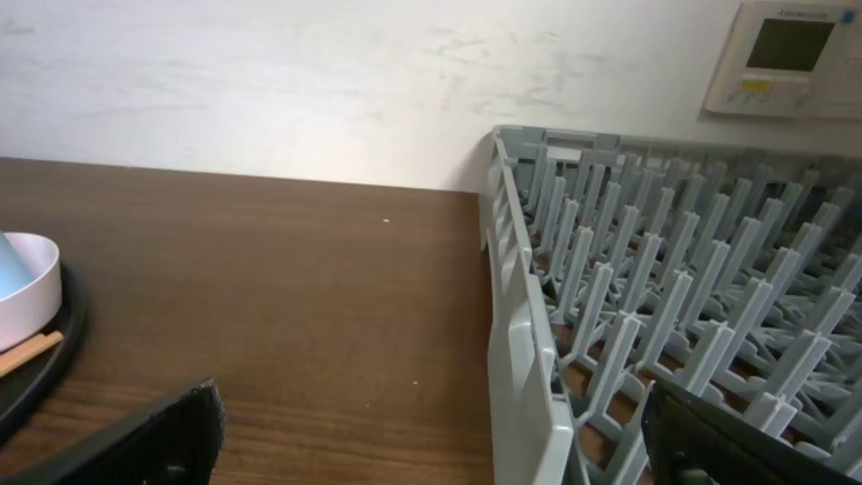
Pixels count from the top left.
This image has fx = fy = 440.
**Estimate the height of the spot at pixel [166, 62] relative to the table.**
Its height is 147 mm.

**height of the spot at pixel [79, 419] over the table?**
Its height is 0 mm.

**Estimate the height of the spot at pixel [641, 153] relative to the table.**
It's 82 mm up.

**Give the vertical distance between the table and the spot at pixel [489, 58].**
Its height is 181 mm.

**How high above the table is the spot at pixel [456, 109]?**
Its height is 116 mm.

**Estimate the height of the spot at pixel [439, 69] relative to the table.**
Its height is 164 mm.

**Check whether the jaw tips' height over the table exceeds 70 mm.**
yes

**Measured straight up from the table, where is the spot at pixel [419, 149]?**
Its height is 57 mm.

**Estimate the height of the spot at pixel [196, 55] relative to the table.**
Its height is 158 mm.

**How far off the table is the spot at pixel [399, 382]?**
It's 0 mm up.

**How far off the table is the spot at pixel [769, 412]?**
Its height is 88 mm.

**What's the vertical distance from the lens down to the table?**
It's 254 mm up.

